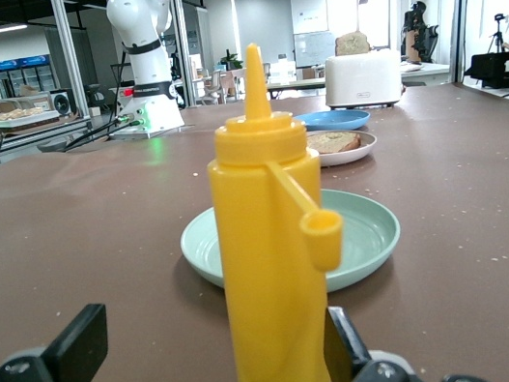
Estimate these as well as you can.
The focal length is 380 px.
[request] With respect to the bottle near (281, 242), is the plate near (371, 225) on the right or the left as seen in the photo?
[A] left
[B] right
[reply] [B] right
[request] From the camera's point of view, does the plate near (371, 225) need to move closer or farther to get to the bottle near (281, 242)?
[A] farther
[B] closer
[reply] [B] closer
